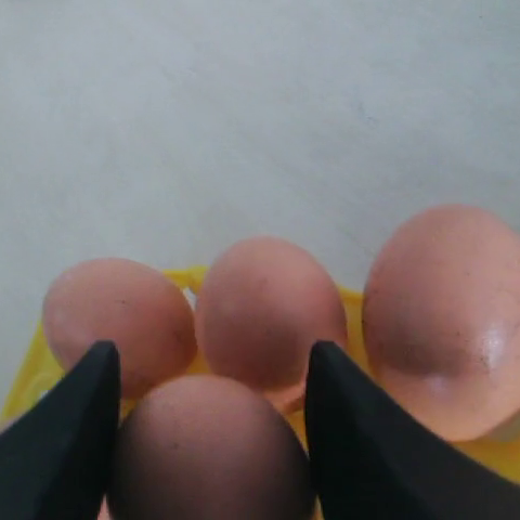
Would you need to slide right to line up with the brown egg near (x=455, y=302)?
Yes.
